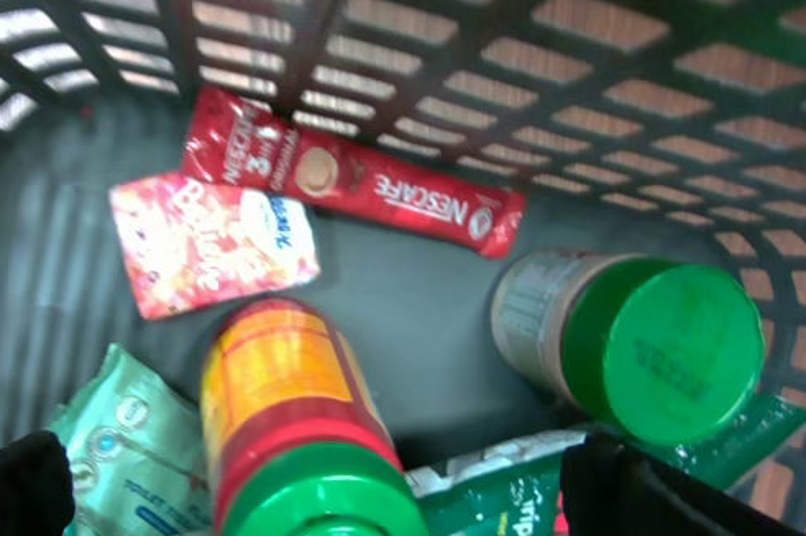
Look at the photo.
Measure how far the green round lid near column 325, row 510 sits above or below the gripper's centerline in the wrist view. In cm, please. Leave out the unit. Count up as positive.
-0.8

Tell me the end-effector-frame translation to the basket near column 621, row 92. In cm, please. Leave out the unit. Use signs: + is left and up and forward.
(-7.8, 5.4, 7.3)

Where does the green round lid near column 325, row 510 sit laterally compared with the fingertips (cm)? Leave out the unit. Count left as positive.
-0.1

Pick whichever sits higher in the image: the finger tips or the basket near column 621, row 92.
the basket near column 621, row 92

